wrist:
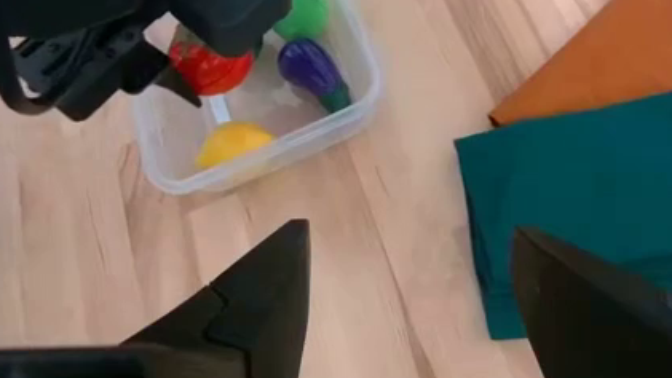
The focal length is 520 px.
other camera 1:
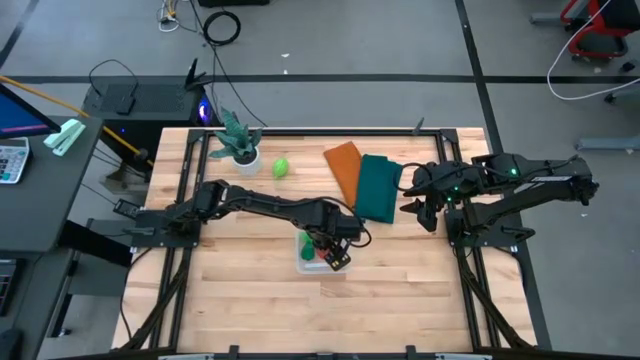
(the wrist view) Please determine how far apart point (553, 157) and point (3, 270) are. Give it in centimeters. 42.8 centimeters
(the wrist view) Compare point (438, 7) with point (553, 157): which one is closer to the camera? point (553, 157)
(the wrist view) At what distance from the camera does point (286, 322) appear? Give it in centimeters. 8.3 centimeters
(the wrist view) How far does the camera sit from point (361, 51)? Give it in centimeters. 33.6 centimeters
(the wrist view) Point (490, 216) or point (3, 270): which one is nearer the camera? point (490, 216)
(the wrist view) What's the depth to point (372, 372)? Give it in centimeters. 34.1 centimeters
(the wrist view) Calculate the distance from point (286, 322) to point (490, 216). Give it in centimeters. 26.5 centimeters
